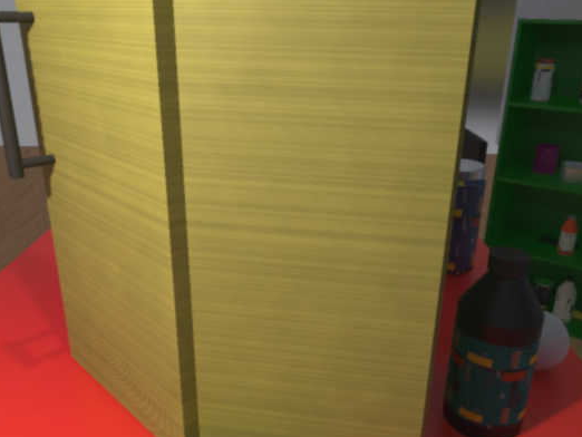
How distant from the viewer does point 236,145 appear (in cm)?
32.5

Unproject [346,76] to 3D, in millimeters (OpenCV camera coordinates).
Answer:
(30, -77, 301)

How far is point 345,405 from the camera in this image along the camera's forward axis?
1.226 ft

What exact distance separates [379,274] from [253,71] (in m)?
0.141

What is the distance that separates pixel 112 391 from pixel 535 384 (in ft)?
1.289

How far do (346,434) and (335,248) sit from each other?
14.2 cm

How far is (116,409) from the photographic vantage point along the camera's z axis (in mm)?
475

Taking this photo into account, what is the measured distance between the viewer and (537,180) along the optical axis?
2.067 metres

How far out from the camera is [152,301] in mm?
386

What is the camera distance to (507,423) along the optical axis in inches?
17.11

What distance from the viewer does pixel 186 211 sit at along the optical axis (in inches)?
13.60

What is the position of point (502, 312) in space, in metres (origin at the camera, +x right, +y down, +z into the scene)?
(0.159, 0.071, 0.408)

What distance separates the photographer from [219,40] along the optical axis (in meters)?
0.307

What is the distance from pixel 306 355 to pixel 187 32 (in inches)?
8.41

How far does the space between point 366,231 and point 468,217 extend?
0.411 m

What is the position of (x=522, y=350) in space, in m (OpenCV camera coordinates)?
(0.176, 0.100, 0.411)

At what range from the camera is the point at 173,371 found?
389 millimetres
